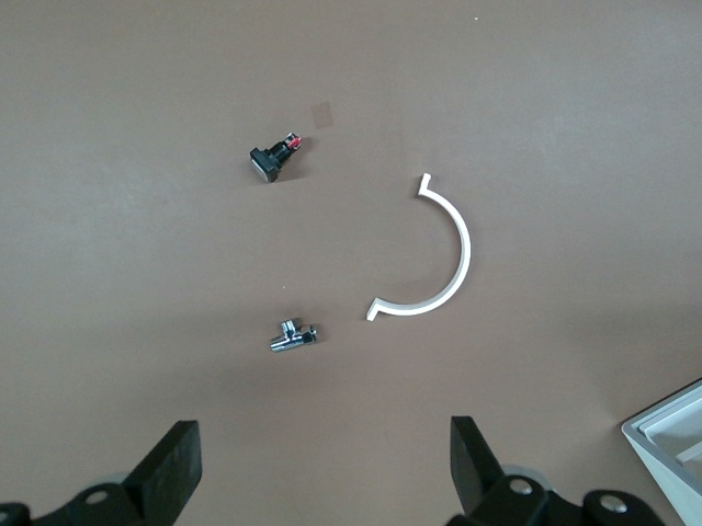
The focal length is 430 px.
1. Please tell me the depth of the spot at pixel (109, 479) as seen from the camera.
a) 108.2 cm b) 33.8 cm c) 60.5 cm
c)
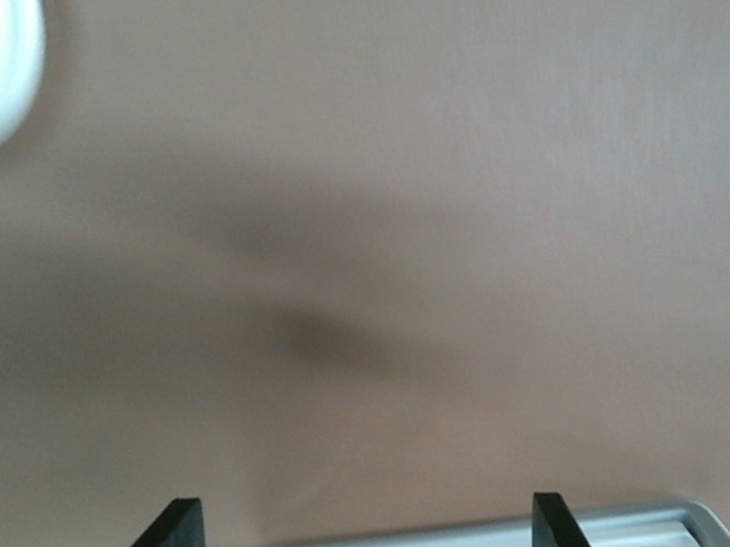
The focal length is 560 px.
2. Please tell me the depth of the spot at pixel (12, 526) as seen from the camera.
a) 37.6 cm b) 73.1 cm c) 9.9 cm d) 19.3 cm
a)
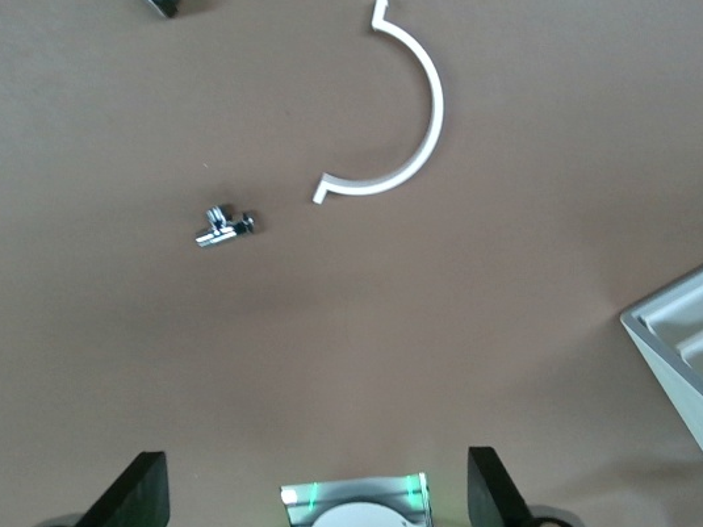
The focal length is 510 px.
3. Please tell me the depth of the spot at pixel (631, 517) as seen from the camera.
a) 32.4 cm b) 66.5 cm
b)
